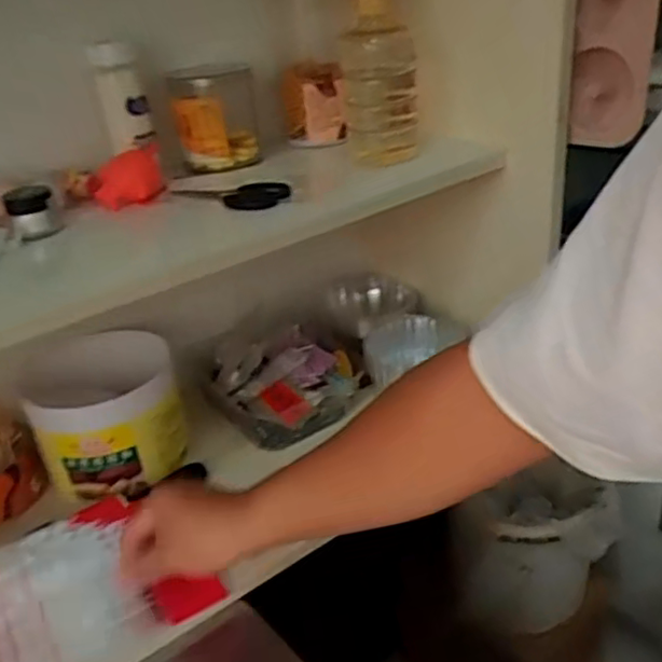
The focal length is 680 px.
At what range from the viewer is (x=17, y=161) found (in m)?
0.619

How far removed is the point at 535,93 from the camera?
2.363ft

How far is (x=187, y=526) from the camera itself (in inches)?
18.35

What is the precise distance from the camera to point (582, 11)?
1.907 feet

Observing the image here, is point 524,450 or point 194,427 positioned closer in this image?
point 524,450

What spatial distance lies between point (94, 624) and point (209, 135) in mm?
436

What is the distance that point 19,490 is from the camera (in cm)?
64.1

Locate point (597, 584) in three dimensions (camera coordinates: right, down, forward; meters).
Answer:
(0.457, 0.435, 1.163)

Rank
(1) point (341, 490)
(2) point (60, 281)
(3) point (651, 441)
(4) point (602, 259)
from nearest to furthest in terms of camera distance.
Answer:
(4) point (602, 259), (3) point (651, 441), (1) point (341, 490), (2) point (60, 281)

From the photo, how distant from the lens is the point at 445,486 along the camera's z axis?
0.421 meters

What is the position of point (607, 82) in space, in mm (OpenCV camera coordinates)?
(246, -221, 604)

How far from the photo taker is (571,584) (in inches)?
42.47

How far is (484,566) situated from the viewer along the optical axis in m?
1.050

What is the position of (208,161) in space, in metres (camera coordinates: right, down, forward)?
(-0.120, -0.167, 0.666)

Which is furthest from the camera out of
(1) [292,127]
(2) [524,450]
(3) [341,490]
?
(1) [292,127]

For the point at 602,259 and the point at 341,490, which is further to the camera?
the point at 341,490

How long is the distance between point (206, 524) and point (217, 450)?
0.245 metres

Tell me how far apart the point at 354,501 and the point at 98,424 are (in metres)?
0.283

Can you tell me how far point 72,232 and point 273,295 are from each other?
0.338m

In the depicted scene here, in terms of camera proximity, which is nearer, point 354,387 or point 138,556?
point 138,556

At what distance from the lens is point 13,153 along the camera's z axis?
1.991 feet

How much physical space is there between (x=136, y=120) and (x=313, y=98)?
183 millimetres

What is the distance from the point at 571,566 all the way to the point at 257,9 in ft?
2.969
